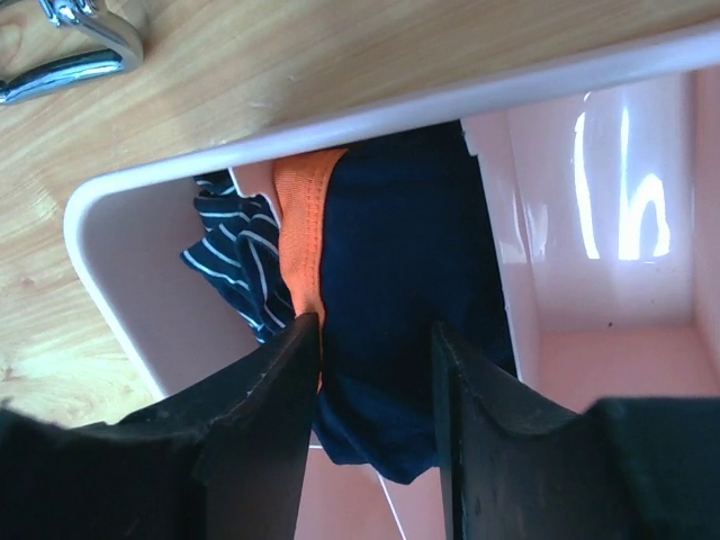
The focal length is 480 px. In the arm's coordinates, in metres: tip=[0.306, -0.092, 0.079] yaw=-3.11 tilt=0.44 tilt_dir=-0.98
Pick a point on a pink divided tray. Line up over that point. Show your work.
Pink divided tray: at (114, 280)
Going straight down, the gripper lands at: (374, 325)
Gap right in the image ≈ -0.082 m
Gap up in the image ≈ 0.013 m
Image right, in the arm's axes = (cos(yaw), sin(yaw)) = (cos(-3.11), sin(-3.11)) = (-1.000, -0.032)
Image up, in the arm's axes = (-sin(yaw), cos(yaw)) = (0.032, -1.000)
Move = gap right × image right + gap up × image up = -0.082 × (-1.000, -0.032) + 0.013 × (0.032, -1.000) = (0.082, -0.010) m
New position = tip + move = (0.306, -0.092) + (0.082, -0.010) = (0.388, -0.102) m
Distance to move = √(0.082² + (-0.010)²) = 0.083 m
Already lined up (within 0.02 m)? 0.083 ≥ 0.02, so no
